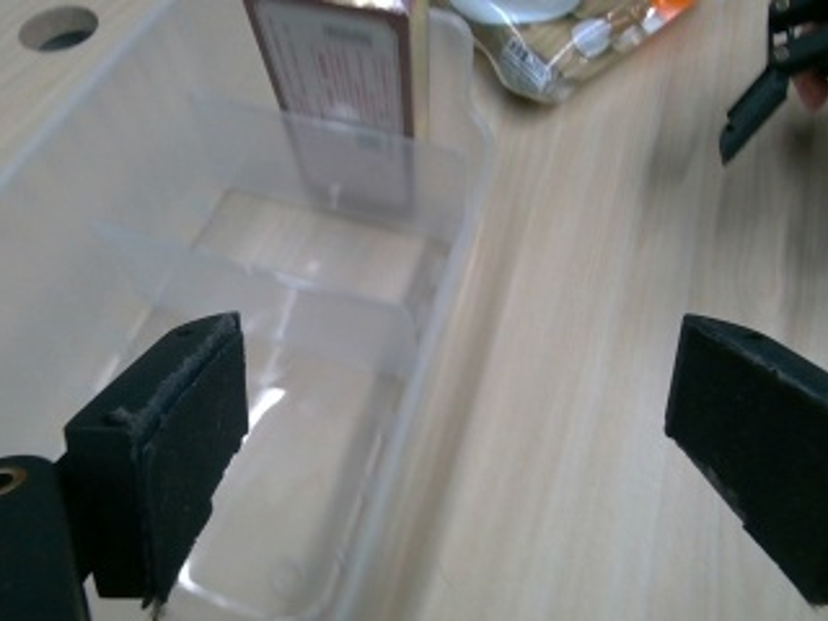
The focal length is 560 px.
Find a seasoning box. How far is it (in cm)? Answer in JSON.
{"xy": [342, 45], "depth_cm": 19.1}
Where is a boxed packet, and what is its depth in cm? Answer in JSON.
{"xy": [552, 42], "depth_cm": 32.6}
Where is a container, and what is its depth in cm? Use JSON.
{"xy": [182, 210], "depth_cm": 26.7}
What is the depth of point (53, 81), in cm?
34.1
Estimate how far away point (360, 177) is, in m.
0.256
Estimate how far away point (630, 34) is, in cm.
33.4
